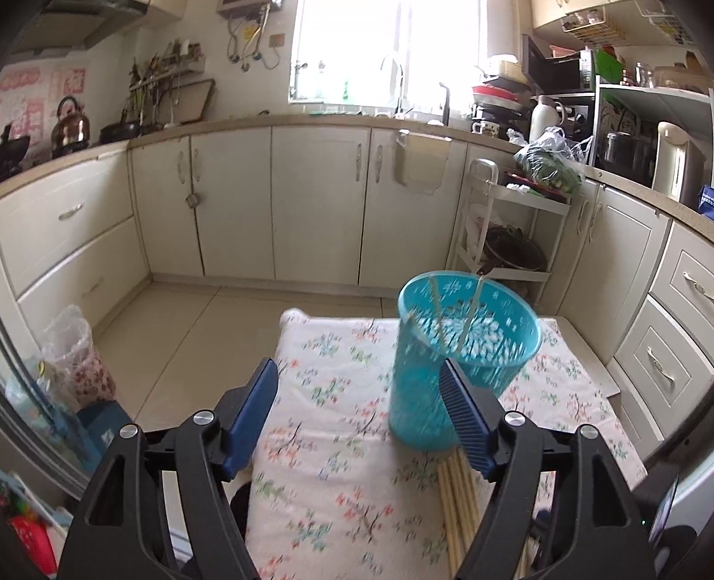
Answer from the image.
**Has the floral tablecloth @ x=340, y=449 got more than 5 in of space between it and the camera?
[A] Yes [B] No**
A

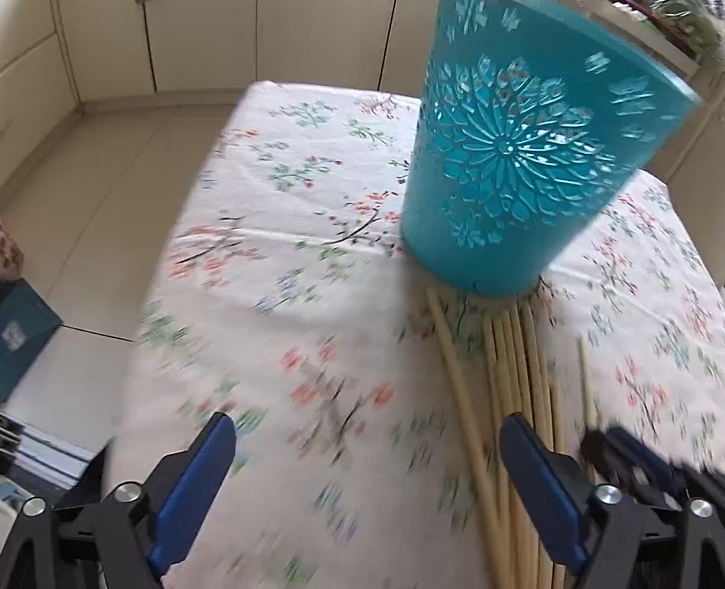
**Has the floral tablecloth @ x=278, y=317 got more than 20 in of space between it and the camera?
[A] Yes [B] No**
B

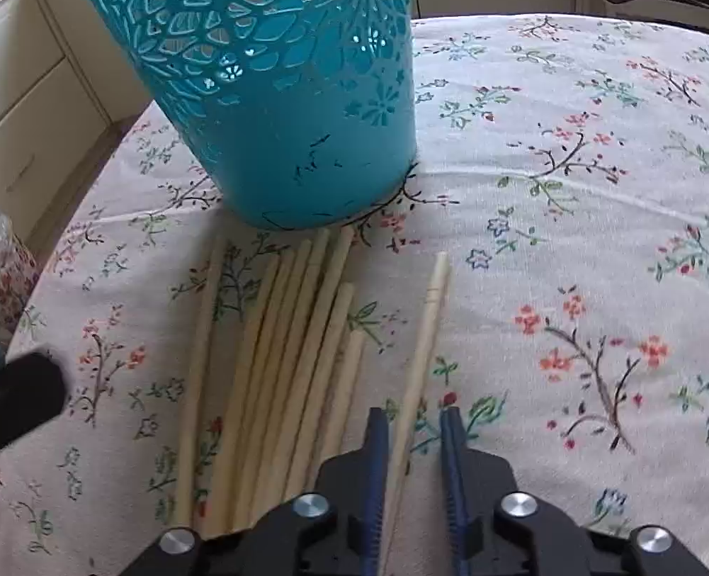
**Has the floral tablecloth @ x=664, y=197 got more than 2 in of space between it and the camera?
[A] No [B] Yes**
B

